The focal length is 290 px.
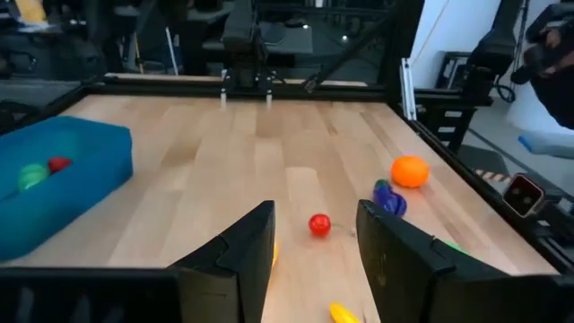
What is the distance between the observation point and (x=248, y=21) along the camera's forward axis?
24.31 inches

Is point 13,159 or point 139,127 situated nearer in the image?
point 13,159

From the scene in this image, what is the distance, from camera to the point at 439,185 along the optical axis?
17.04 inches

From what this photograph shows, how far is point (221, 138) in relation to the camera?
0.517 m

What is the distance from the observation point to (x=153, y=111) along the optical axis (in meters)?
0.600

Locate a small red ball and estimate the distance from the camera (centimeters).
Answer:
(319, 223), 31.8 centimeters

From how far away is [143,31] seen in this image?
0.957 ft

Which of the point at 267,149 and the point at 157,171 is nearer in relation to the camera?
the point at 157,171

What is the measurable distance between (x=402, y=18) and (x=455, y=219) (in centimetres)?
47.2

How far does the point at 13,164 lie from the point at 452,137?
0.900 m

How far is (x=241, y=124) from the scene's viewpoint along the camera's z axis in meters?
0.575

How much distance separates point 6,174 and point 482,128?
3.313 meters

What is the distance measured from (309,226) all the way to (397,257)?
0.252m

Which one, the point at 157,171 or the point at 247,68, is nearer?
the point at 157,171

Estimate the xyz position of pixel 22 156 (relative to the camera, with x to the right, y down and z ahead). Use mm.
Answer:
(-341, -10, 367)

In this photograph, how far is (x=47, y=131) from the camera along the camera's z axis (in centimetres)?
38.9

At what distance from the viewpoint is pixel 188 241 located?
1.017 ft

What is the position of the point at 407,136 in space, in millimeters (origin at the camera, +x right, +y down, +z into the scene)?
(234, -55, 574)
